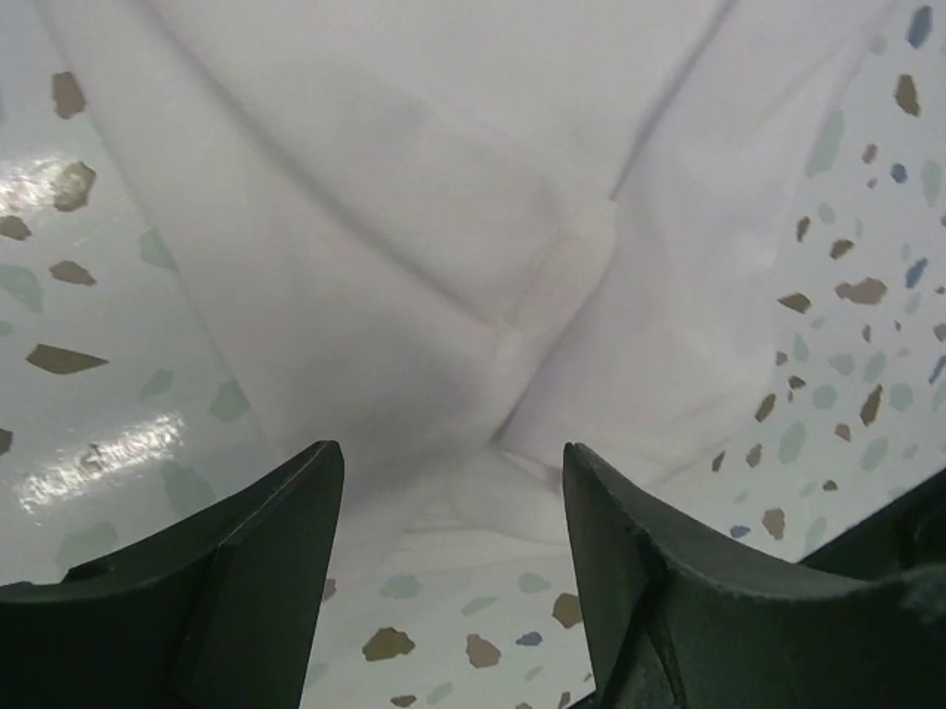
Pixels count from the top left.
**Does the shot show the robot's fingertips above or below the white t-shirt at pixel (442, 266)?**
below

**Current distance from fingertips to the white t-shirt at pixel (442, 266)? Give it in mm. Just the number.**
69

